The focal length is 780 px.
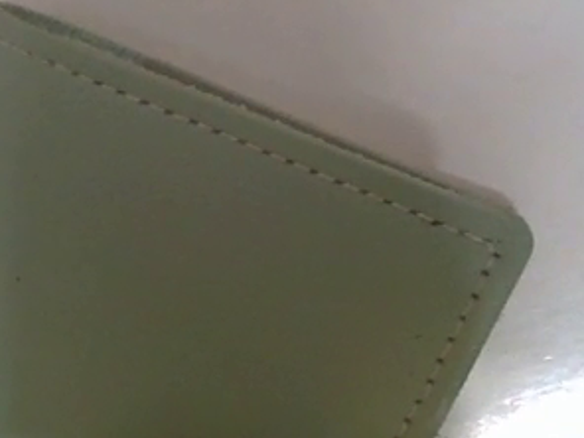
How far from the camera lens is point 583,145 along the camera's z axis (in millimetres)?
108

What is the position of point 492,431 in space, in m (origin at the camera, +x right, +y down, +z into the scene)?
(0.029, 0.031, 0.119)

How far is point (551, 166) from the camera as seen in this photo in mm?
109

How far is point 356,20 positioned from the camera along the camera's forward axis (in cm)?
10.6

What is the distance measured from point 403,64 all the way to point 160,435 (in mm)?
59

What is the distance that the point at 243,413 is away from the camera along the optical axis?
100mm

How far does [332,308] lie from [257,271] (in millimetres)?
10

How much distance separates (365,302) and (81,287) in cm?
3.6

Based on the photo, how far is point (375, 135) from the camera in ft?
0.359

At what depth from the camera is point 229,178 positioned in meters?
0.095

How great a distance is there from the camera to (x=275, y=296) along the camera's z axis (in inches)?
3.84

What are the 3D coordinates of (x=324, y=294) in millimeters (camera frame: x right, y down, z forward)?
(4, 9, 97)

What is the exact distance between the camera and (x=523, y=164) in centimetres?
10.9

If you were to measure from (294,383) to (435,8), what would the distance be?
52 mm

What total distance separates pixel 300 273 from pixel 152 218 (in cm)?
2.0

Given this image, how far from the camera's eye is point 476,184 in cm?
11.0

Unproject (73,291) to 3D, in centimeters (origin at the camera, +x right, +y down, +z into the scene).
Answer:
(-2.8, 0.9, 9.9)
